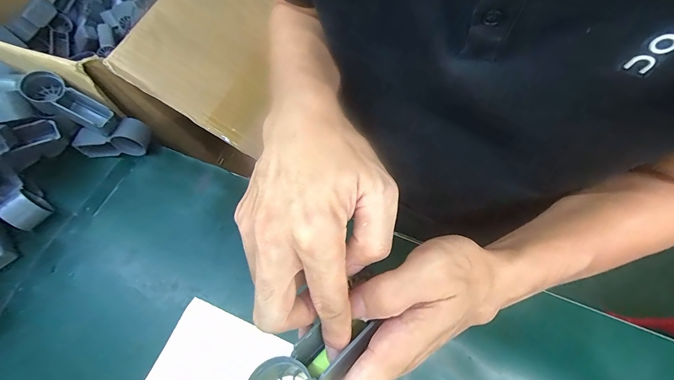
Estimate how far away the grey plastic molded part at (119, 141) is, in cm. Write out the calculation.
Opposite edges: (73, 139), (151, 136)
Physical size ≈ 9.9 cm
Size in pixels = √((151 − 73)² + (139 − 136)²) = 78 px
Focal length ≈ 320 px
Depth = focal length × physical size / size in pixels = 320 × 9.9 / 78 = 40.6 cm
